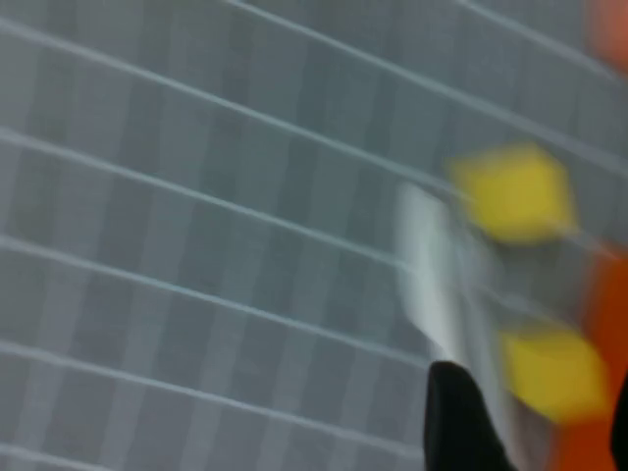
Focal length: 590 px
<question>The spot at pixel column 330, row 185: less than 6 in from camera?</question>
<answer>Nope</answer>
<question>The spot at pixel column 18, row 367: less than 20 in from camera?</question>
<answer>Yep</answer>
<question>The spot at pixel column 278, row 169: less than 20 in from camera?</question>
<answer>Yep</answer>
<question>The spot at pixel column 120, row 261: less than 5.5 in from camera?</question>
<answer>Nope</answer>
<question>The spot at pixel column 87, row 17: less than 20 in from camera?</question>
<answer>Yep</answer>
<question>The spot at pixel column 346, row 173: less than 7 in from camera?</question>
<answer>Nope</answer>
